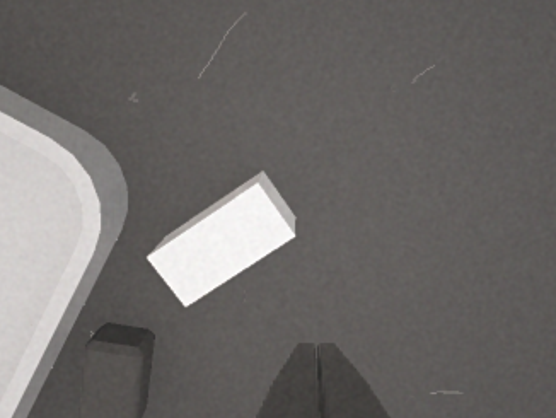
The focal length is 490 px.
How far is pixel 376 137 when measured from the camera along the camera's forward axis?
0.667ft

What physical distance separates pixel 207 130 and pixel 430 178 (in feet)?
0.317

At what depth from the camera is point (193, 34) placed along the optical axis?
197mm

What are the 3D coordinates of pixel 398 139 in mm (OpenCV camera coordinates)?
(50, -29, 203)

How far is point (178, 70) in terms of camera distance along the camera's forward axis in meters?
0.200

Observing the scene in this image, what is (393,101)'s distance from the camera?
0.199m

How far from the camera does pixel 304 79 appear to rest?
0.199m

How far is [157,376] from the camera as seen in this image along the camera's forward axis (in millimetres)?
234

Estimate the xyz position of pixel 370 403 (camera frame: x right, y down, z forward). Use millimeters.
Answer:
(16, 32, 82)

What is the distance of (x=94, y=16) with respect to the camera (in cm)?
19.7

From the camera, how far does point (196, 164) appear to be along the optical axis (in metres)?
0.209
